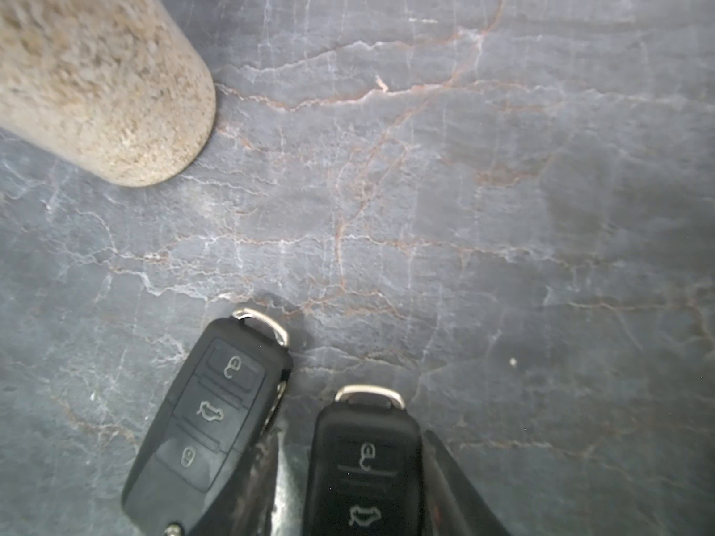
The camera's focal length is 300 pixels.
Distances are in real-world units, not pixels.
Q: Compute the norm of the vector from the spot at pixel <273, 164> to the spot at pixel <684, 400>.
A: 0.155 m
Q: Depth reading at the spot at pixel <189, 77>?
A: 0.104 m
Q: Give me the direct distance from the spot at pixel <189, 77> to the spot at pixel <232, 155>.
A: 0.028 m
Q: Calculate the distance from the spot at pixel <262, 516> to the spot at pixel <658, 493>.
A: 0.114 m
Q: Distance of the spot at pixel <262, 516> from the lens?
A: 0.078 m
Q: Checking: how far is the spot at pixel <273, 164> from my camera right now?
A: 0.119 m
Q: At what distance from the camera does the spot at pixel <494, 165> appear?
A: 0.111 m
